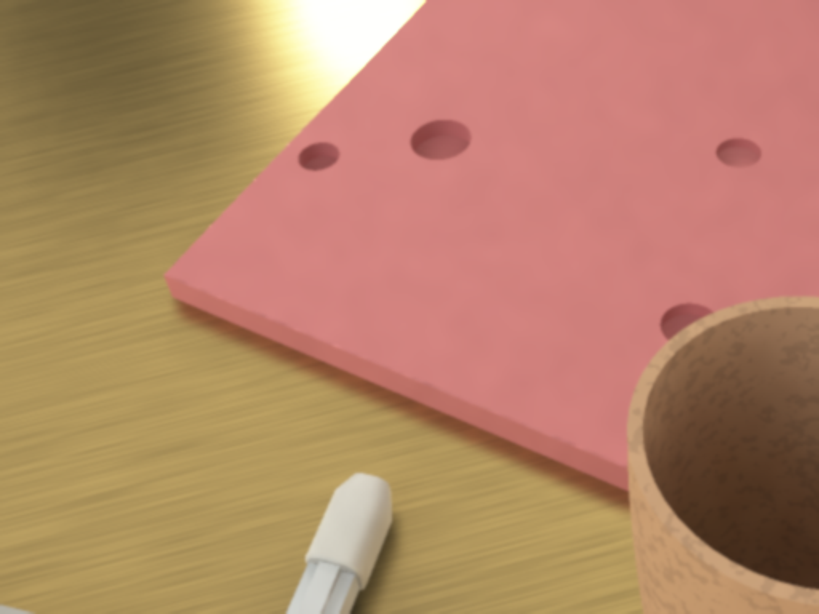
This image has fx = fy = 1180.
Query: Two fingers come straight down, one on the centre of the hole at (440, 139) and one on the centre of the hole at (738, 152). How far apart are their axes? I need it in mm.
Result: 89
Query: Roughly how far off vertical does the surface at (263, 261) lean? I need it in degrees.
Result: 90
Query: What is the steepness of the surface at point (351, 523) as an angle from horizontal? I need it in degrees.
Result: 2
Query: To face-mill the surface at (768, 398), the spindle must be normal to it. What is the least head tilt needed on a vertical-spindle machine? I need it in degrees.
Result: 87
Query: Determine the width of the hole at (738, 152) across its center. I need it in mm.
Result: 13
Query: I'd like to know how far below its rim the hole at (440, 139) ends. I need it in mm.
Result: 6
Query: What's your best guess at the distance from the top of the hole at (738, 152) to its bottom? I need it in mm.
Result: 3
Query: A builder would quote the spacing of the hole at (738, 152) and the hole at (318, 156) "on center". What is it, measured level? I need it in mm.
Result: 127
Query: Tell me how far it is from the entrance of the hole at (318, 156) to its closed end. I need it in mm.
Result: 6
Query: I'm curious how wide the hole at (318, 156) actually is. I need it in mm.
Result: 13
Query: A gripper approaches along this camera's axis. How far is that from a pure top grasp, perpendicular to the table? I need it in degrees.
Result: 42
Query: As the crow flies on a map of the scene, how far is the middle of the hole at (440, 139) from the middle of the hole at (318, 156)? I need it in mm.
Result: 38
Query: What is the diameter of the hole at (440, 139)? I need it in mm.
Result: 19
